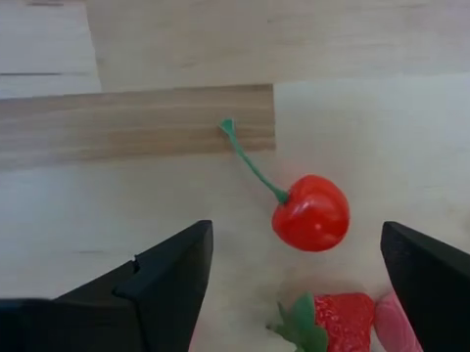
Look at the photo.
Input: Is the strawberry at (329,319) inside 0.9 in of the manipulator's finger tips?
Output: no
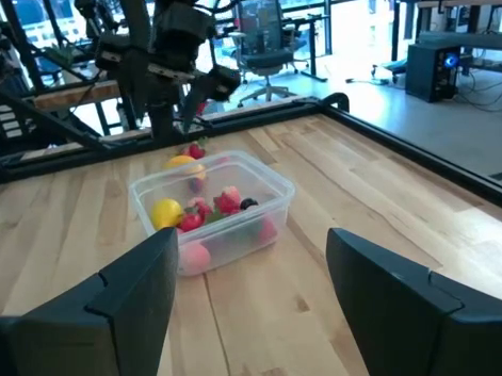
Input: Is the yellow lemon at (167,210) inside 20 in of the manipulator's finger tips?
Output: yes
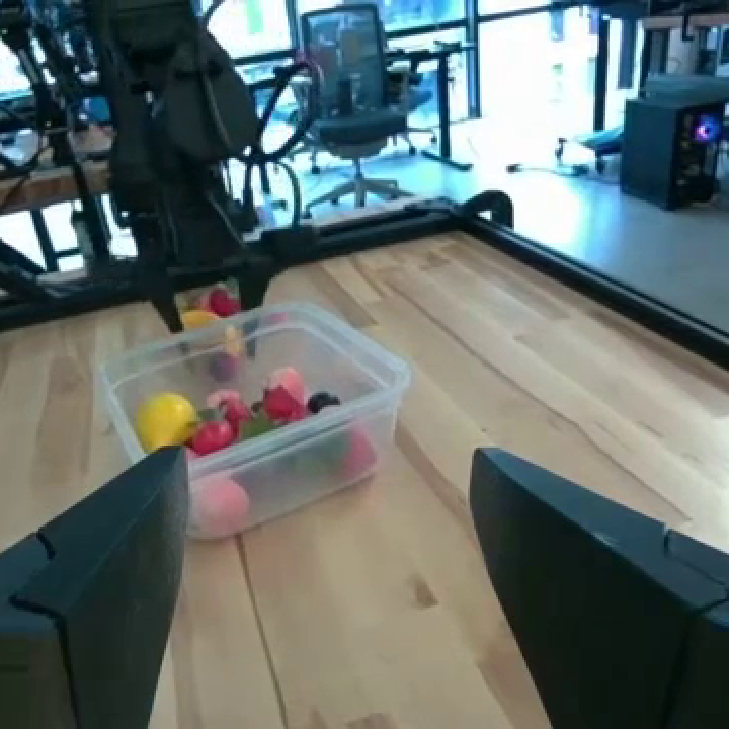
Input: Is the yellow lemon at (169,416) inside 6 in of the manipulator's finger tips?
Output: no
